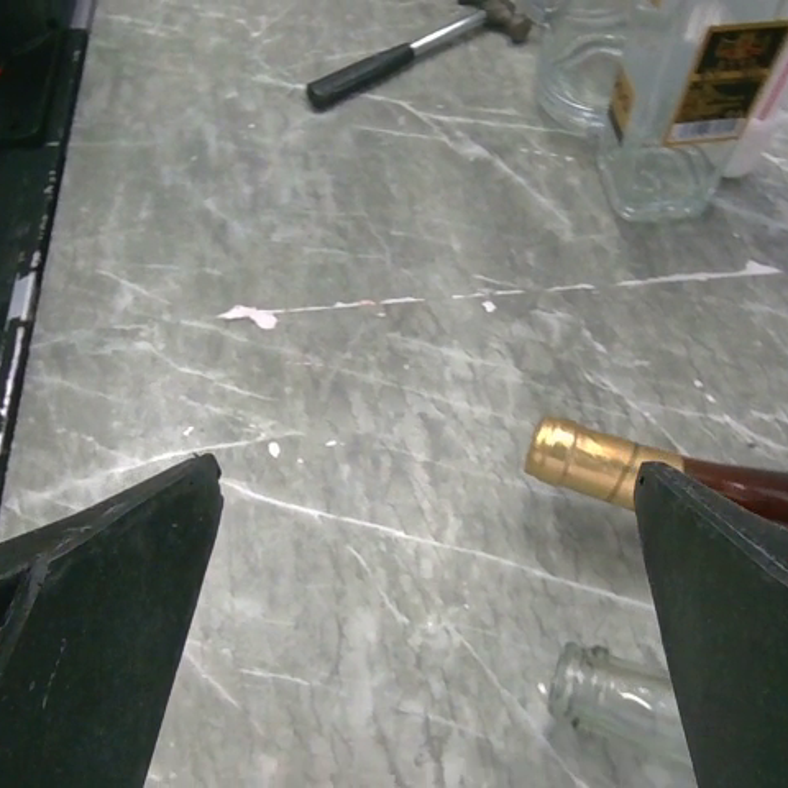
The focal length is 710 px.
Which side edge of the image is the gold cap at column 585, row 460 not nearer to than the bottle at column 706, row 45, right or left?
right
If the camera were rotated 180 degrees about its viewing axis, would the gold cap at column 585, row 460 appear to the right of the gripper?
no
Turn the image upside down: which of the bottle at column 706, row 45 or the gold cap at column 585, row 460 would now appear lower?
the bottle
